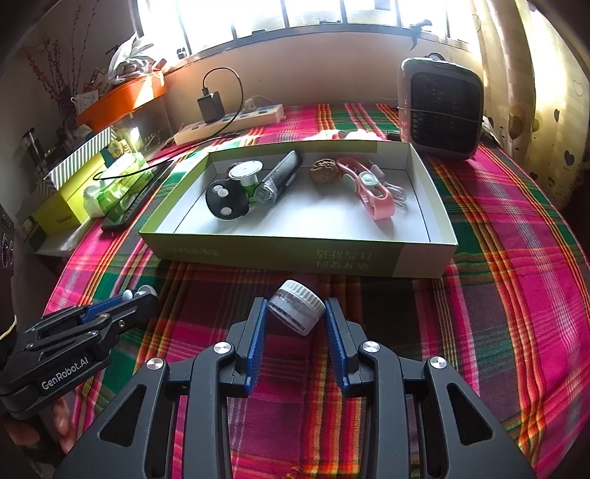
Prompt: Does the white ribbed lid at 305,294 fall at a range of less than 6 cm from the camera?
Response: Nope.

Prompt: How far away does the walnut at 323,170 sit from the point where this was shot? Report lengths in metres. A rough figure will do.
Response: Approx. 0.21 m.

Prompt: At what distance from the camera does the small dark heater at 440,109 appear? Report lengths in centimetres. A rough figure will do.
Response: Approx. 19 cm.

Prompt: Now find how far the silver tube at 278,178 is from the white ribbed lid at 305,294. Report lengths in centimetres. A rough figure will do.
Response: Approx. 13 cm.

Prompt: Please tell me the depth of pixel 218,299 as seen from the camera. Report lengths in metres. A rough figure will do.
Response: Approx. 0.16 m.

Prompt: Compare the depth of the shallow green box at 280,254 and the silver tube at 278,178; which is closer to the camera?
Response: The shallow green box.

